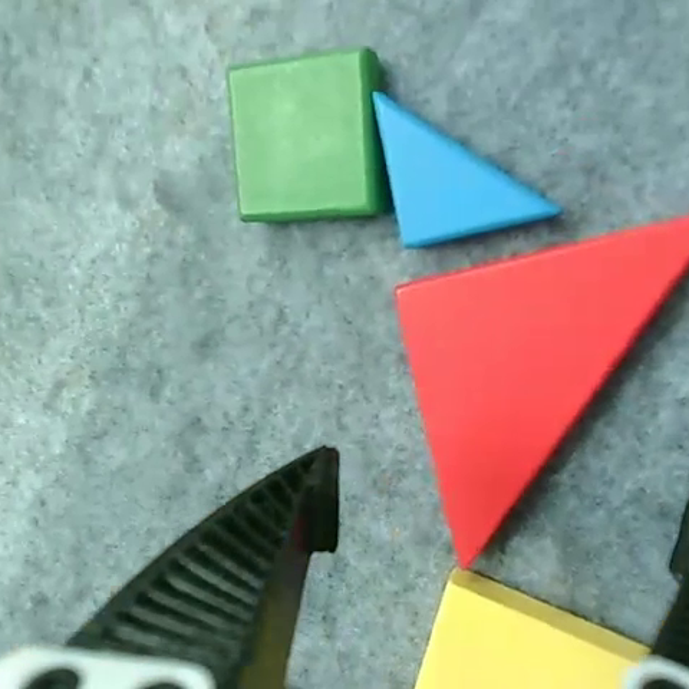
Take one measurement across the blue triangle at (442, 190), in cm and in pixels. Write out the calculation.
Actual size ~ 2.4 cm
Opposite edges: (407, 246), (469, 149)
Size in the image = sqrt((469 - 407)**2 + (246 - 149)**2) = 115 px
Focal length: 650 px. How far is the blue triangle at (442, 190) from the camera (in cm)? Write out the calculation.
Depth = focal length * actual size / size in the image = 650 * 2.4 / 115 = 13.6 cm
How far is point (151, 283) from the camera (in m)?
0.184
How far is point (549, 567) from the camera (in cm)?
15.3
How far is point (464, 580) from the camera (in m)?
0.155
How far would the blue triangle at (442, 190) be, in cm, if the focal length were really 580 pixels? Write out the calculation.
Depth = focal length * actual size / size in the image = 580 * 2.4 / 115 = 12.1 cm
